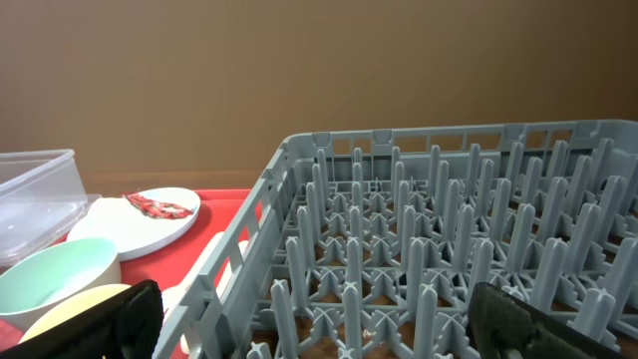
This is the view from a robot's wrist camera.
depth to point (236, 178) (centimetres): 62.7
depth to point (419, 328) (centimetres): 23.1
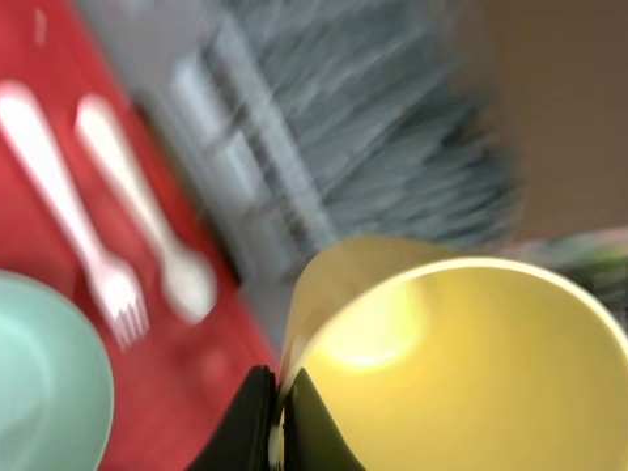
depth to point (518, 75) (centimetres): 65.8
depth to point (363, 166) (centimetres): 43.7
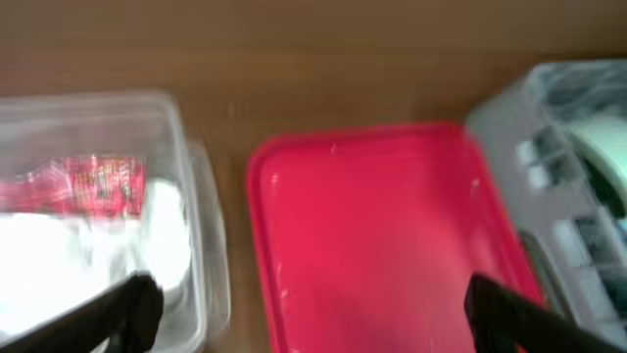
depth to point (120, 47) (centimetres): 36.3
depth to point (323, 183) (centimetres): 35.4
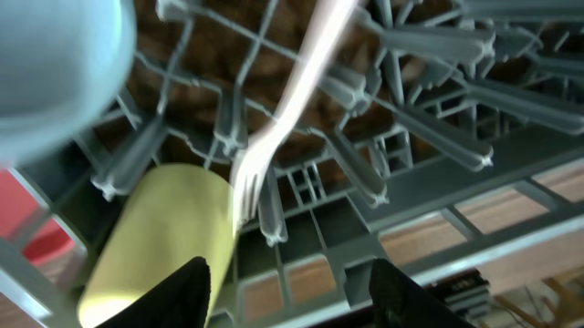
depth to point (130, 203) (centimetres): 16.7
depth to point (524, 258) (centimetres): 32.3
